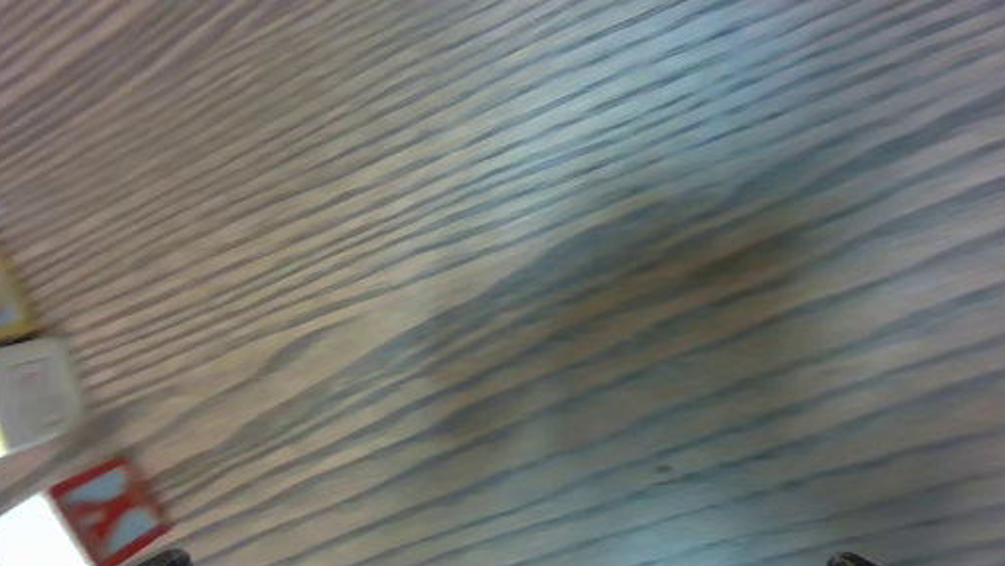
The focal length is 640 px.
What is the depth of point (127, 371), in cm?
19.8
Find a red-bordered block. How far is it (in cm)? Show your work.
Location: (105, 501)
Endpoints: (86, 472), (135, 550)
Size in pixels = √((135 − 86)² + (550 − 472)²) = 92 px
Real size ≈ 2.8 cm
Distance from the camera = focal length × real size / size in pixels = 640 × 2.8 / 92 = 19.5 cm
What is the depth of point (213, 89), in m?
0.171
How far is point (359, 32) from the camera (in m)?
0.158
